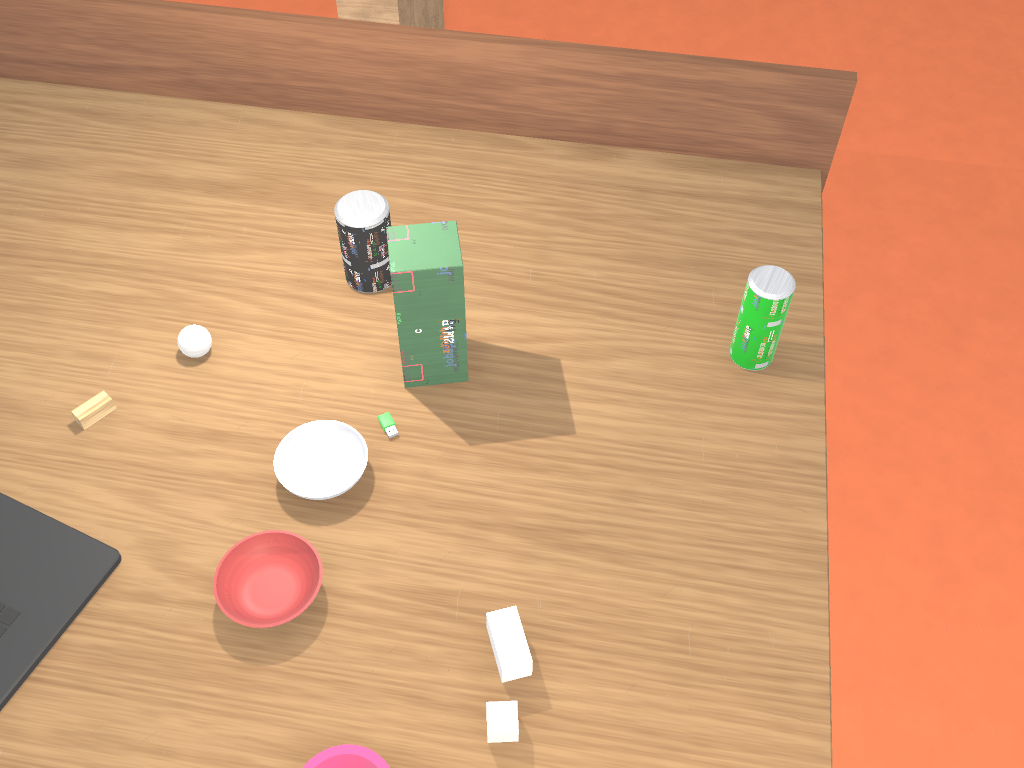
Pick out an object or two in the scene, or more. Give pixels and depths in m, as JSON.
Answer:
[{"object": "block", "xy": [509, 644], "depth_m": 1.013}, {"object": "bowl", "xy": [321, 459], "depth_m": 1.180}]

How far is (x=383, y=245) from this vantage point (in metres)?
1.286

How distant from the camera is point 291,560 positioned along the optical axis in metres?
1.098

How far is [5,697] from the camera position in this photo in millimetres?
1003

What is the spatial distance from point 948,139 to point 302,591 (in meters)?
2.069

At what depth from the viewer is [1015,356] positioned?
2094 millimetres

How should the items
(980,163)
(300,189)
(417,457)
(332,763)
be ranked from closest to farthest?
(332,763) < (417,457) < (300,189) < (980,163)

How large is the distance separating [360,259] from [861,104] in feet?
5.763

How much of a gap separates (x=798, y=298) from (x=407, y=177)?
56.3 centimetres

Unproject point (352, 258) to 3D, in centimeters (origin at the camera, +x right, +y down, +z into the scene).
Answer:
(-19.7, -15.5, 129.4)

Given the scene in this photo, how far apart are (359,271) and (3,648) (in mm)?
578

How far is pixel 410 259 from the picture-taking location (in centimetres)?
110.5

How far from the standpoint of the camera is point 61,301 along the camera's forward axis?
1.332 metres

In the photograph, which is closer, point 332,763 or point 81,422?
point 332,763

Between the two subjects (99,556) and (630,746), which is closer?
(630,746)

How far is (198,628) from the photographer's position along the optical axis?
1058 mm

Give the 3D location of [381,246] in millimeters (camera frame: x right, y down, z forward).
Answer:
(-160, -169, 1285)

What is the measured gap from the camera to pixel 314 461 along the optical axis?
1179 mm
